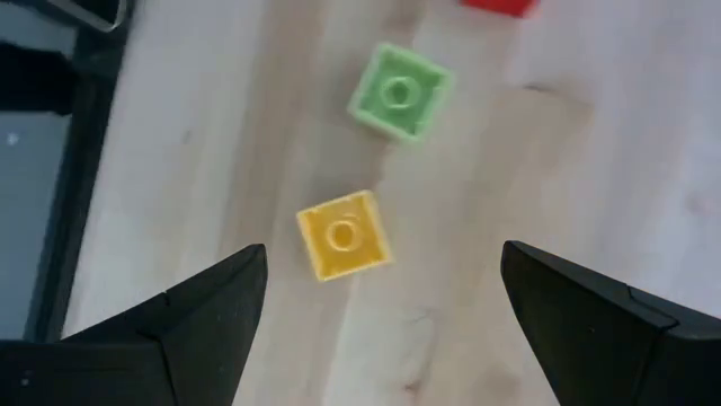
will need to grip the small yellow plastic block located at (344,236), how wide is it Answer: 3.2 cm.
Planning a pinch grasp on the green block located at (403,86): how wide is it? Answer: 3.4 cm.
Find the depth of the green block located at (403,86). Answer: 15.6 cm.
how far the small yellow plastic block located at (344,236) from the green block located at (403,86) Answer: 6.9 cm.
